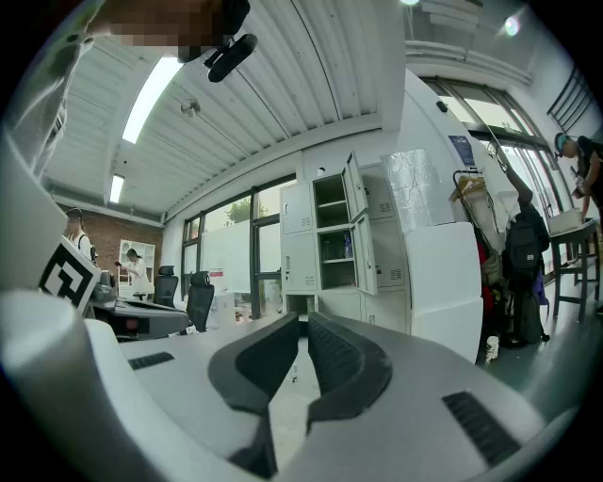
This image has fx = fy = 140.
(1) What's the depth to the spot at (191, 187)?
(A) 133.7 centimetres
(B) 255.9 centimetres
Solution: (B)
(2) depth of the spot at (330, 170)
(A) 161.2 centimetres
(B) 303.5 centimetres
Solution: (A)
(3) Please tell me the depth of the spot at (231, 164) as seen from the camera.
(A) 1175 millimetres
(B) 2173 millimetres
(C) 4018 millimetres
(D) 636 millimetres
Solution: (B)
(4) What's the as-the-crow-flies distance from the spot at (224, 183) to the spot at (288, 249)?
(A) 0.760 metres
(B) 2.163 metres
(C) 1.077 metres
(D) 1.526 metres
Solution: (B)
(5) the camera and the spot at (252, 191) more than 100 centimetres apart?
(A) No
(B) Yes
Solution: (B)
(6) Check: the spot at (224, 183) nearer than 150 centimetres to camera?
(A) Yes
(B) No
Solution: (B)
